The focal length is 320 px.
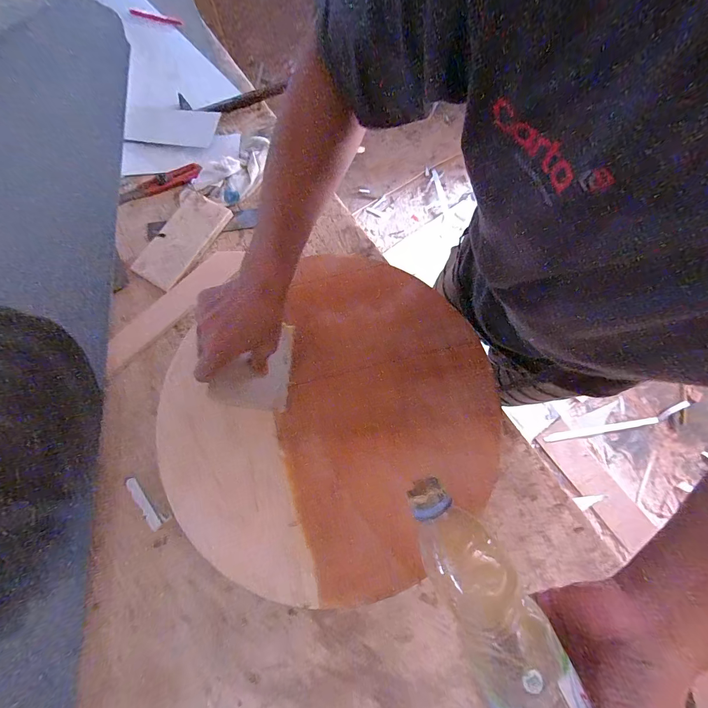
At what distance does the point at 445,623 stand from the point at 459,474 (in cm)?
19.6

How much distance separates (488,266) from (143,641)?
0.707 meters

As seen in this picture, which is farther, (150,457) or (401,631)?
(150,457)

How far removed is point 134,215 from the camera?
61.5 centimetres

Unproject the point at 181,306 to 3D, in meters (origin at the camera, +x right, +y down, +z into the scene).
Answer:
(-0.304, -0.085, 0.568)

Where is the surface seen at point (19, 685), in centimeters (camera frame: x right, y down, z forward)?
(-42.9, 42.5, 41.3)

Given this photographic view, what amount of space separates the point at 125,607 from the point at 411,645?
408 mm

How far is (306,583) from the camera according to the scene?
0.414 m

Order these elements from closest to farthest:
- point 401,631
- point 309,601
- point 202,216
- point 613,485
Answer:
point 309,601 → point 401,631 → point 202,216 → point 613,485

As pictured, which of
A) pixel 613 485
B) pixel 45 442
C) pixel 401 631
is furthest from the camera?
pixel 613 485

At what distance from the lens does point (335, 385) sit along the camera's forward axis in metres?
0.483

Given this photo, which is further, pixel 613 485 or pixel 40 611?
pixel 613 485

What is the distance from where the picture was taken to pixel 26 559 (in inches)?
17.52

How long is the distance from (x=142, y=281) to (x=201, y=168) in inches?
9.66

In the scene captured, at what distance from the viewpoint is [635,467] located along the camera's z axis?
116.4 cm

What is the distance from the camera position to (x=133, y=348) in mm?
552

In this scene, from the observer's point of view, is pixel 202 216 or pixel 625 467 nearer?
pixel 202 216

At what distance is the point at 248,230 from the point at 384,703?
0.750 m

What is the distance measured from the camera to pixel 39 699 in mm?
417

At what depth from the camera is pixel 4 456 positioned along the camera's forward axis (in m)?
0.468

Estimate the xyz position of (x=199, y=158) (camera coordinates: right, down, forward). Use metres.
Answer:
(-0.300, -0.381, 0.626)

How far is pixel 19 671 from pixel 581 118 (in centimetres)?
92.3

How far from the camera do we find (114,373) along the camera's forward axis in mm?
548
